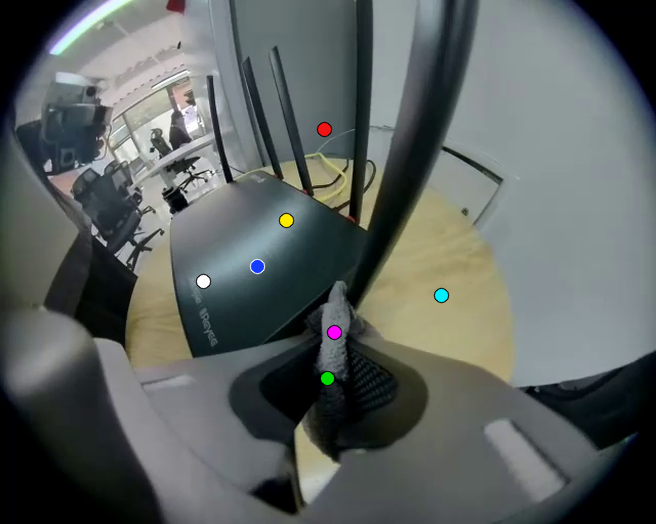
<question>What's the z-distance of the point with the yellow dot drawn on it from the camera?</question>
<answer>Approx. 15.3 cm.</answer>
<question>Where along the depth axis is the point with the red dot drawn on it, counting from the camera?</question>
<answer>Approx. 44.7 cm.</answer>
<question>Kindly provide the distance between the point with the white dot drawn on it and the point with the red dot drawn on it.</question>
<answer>Approx. 58.7 cm.</answer>
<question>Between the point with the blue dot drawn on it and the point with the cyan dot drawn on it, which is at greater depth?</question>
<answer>The point with the cyan dot drawn on it.</answer>
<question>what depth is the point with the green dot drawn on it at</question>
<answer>Approx. 8.5 cm.</answer>
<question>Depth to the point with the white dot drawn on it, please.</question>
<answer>Approx. 11.4 cm.</answer>
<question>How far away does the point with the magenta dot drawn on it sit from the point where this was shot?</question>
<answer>Approx. 9.8 cm.</answer>
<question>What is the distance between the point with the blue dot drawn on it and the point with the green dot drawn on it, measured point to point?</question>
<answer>Approx. 9.8 cm.</answer>
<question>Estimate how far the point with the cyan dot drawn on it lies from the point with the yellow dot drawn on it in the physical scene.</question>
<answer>Approx. 18.5 cm.</answer>
